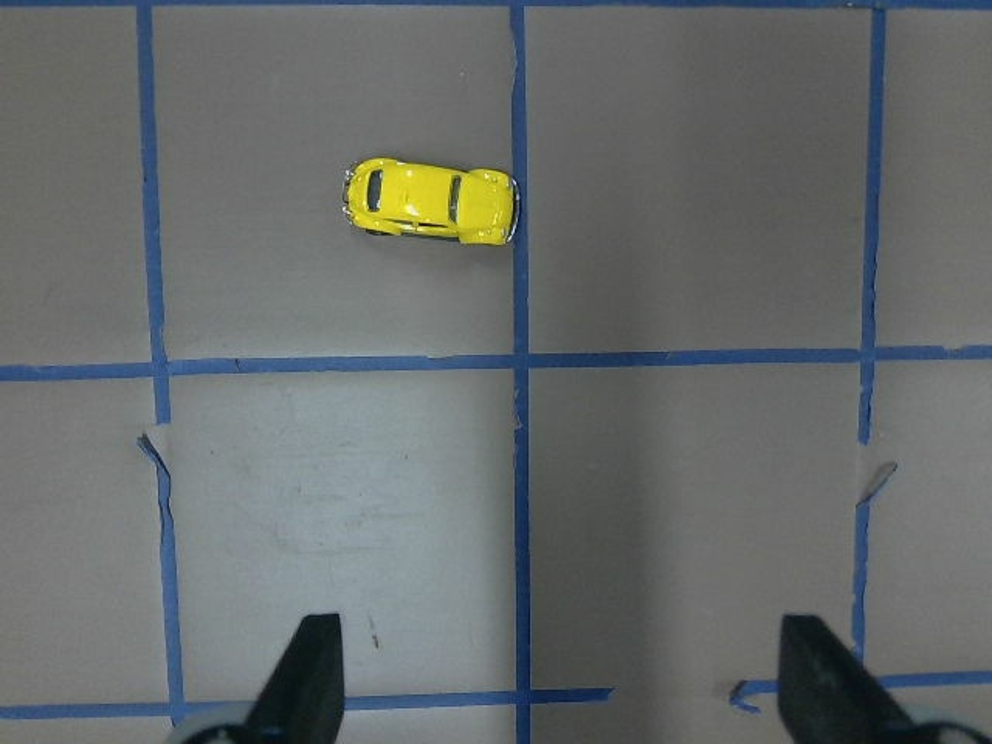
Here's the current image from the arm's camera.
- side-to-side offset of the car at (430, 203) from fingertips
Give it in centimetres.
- Left by 5.8 cm.
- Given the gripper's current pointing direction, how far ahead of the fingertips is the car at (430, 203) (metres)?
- 0.303 m.
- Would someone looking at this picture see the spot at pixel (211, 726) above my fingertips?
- No.
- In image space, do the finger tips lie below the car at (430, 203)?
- Yes.
